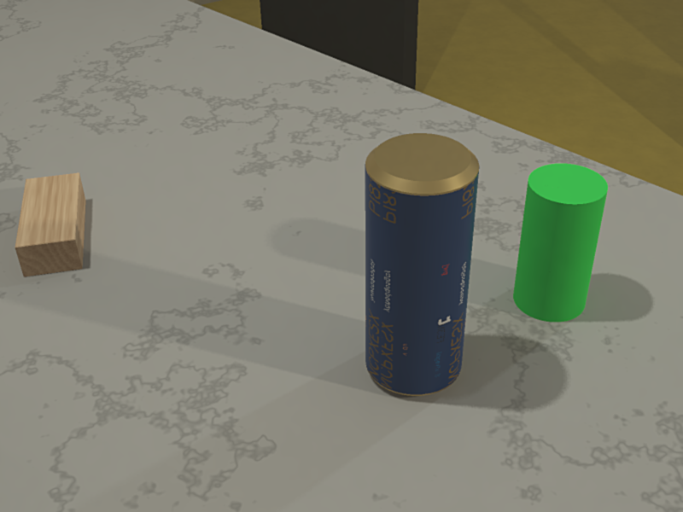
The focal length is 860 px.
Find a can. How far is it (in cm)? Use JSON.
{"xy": [417, 260], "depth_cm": 40.2}
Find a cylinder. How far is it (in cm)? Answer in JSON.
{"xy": [558, 241], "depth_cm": 47.3}
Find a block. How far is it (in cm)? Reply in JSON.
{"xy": [51, 225], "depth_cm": 55.5}
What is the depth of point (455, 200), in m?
0.386
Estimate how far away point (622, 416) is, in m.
0.446
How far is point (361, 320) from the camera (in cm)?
51.1
